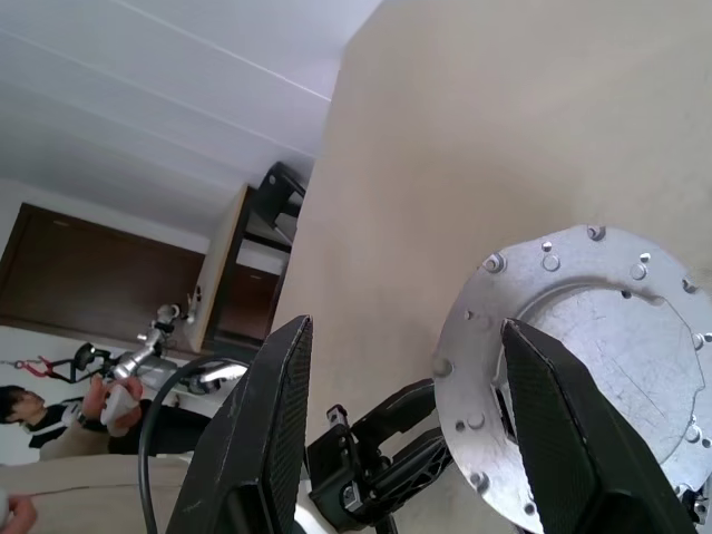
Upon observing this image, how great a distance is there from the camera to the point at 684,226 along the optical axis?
0.184 meters

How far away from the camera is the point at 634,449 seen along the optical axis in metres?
0.067

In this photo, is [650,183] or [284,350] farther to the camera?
[650,183]

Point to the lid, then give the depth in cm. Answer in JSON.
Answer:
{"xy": [602, 278], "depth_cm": 11.4}

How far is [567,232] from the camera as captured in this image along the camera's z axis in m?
0.119

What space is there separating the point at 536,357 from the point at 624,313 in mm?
42

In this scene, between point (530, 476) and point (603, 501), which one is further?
point (530, 476)

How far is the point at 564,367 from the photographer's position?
81 mm

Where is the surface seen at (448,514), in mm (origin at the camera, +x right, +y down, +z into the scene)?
(54, 144, 258)

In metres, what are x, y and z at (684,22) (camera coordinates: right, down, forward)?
(0.157, -0.116, 0.211)

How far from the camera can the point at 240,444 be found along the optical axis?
6.7 centimetres

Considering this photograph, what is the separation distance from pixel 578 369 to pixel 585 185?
18.4cm

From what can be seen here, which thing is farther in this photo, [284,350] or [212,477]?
[284,350]

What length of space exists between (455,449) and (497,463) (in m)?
0.012

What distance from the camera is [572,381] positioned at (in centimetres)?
7.8

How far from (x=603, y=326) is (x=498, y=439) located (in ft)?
0.137

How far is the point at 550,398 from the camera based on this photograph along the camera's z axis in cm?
7.8

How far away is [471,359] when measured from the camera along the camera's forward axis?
0.411ft
